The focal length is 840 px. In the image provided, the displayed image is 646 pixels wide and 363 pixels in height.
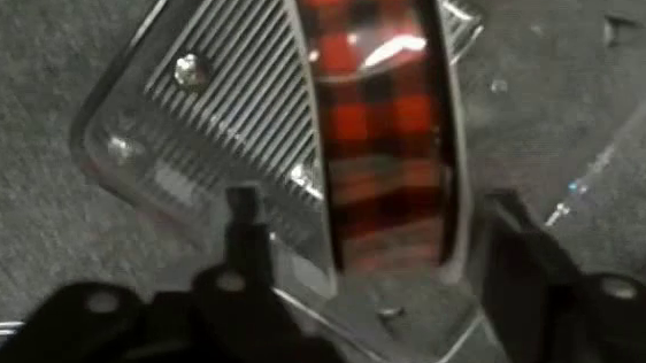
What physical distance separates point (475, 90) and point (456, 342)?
0.269 ft

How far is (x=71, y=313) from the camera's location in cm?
11.2

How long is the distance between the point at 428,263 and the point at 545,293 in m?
0.033

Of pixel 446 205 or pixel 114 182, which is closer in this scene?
pixel 446 205

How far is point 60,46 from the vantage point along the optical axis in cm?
23.0

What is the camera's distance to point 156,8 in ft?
0.763

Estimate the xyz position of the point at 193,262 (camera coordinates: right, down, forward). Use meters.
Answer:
(-0.040, 0.025, 0.256)

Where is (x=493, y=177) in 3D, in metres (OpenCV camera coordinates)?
(0.052, -0.001, 0.267)

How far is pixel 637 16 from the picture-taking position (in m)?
0.264

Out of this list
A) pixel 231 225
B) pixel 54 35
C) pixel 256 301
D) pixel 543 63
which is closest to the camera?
pixel 256 301

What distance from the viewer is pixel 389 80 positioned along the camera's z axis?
150 mm

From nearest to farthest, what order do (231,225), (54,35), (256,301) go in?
(256,301) → (231,225) → (54,35)

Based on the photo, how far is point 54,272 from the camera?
24.7 centimetres

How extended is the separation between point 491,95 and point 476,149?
0.68 inches

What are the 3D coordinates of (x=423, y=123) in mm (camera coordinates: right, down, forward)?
(18, -10, 152)

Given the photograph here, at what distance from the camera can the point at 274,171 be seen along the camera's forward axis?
253mm

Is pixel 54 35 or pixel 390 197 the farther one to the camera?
pixel 54 35

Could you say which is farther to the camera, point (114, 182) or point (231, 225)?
point (114, 182)

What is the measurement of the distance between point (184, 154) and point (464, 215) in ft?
0.351

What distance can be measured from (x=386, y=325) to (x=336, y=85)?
0.468ft

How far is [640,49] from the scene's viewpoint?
26.7 cm

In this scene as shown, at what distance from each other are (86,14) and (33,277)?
0.080 meters

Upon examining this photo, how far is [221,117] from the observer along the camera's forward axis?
0.245 meters
